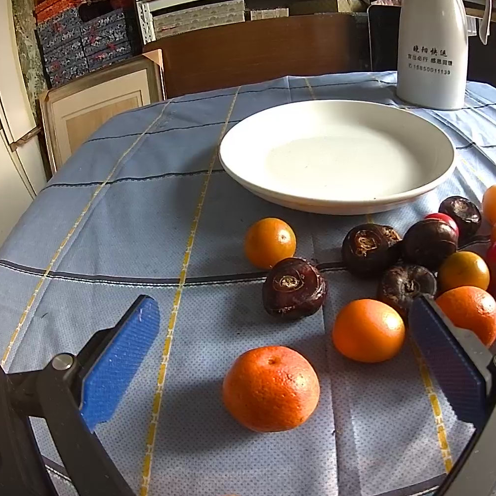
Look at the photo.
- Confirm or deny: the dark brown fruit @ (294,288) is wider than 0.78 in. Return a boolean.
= True
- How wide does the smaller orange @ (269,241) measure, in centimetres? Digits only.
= 3.8
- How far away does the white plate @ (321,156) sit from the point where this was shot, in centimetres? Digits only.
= 34.3
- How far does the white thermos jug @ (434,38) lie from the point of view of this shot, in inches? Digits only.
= 16.1
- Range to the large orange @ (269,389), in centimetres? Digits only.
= 11.6
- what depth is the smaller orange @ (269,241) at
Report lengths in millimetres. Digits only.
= 207
